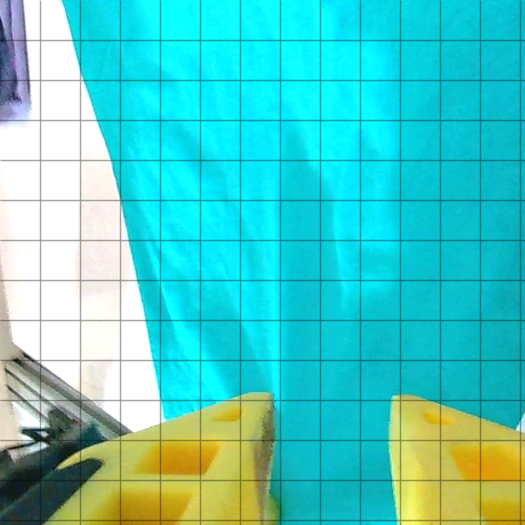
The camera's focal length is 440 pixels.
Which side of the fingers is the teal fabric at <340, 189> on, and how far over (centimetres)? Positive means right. 0.4
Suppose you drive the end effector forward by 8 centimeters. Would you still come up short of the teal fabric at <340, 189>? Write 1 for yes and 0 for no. 1
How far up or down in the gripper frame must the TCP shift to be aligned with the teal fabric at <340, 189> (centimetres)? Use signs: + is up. 0.7
